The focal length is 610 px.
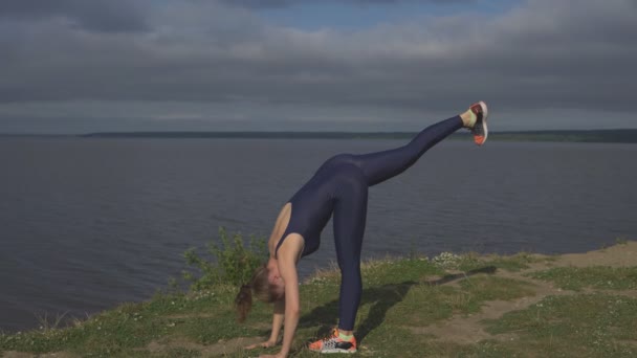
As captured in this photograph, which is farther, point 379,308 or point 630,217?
point 630,217

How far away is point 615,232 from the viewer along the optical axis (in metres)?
33.6

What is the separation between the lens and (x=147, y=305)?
11.1 metres

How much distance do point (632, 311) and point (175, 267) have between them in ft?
56.8

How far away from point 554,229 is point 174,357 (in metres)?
30.1

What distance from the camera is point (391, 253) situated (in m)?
25.8

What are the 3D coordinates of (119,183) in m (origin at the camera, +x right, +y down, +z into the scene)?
(-19.16, 0.46, 59.12)

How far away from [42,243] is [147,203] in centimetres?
1522

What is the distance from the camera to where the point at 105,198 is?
46.5 metres

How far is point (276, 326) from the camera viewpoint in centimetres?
834

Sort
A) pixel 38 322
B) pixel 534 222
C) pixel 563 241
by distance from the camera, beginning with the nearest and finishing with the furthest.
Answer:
pixel 38 322 < pixel 563 241 < pixel 534 222

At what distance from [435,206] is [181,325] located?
34.8 meters

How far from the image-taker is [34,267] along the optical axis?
77.7 feet

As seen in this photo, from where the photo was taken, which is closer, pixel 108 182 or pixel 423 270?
pixel 423 270

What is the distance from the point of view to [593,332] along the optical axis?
8.77 meters

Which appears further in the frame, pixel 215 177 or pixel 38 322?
pixel 215 177

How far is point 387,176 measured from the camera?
326 inches

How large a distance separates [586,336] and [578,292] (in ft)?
11.4

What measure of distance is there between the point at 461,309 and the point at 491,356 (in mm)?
2501

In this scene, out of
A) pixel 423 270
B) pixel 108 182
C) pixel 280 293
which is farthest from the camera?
pixel 108 182

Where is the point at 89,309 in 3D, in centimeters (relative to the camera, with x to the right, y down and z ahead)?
(-695, 396, 1861)

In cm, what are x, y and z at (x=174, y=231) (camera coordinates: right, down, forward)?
(-741, 272, 3153)

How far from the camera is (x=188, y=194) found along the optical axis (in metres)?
50.6
